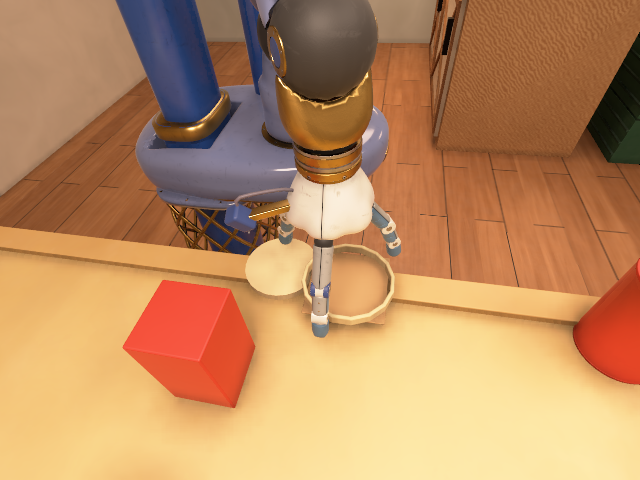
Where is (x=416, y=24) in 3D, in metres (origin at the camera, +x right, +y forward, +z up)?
(0.942, 3.374, 2.104)

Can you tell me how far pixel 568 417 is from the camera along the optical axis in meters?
0.34

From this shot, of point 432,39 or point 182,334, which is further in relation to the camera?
point 432,39

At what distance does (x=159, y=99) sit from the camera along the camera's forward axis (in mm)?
625

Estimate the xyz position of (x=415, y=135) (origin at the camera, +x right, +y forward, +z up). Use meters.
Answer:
(0.651, 2.358, 0.713)

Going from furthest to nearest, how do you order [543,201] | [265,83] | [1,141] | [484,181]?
[1,141], [484,181], [543,201], [265,83]

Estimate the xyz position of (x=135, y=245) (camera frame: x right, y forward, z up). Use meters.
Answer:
(-0.274, 0.513, -0.008)

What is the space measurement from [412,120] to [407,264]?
1.33m

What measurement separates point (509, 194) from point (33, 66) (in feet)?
10.10

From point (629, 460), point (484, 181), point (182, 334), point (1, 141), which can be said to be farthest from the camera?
point (1, 141)

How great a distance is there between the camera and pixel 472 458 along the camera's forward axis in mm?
319

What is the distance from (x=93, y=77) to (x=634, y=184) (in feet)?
12.28

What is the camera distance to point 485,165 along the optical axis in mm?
2093

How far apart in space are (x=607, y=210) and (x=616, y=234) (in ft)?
0.57

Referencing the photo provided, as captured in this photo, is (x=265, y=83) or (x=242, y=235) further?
(x=242, y=235)

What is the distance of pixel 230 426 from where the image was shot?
1.145 feet

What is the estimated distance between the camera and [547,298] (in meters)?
0.41

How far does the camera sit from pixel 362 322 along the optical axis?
40.3 cm

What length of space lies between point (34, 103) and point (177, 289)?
282.0 cm

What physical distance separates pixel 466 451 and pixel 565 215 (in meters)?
1.87

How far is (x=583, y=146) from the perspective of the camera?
2.17 m

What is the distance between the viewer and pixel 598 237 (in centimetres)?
166.8
